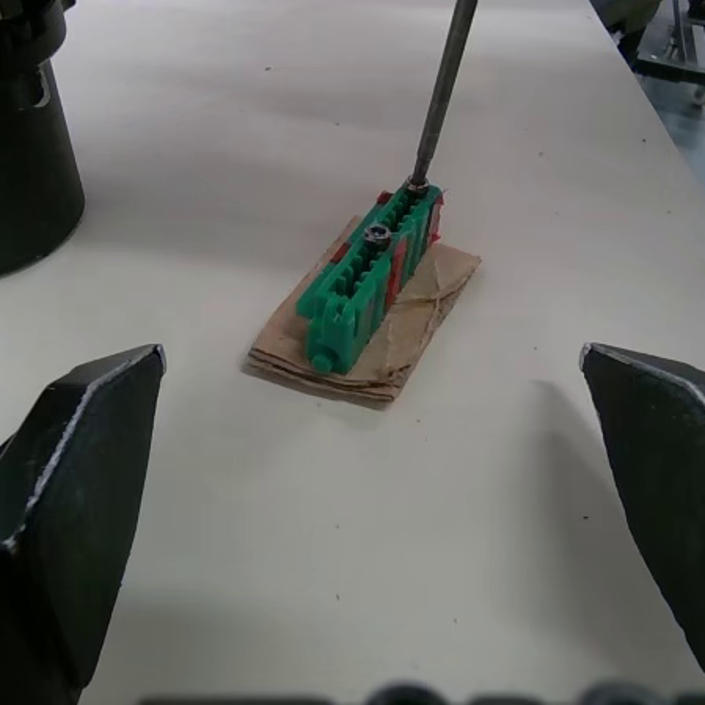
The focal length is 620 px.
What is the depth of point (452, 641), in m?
0.08
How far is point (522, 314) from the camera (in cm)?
12.0
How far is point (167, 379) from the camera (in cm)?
10.6
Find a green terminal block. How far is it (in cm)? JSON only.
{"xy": [346, 303], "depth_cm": 10.1}
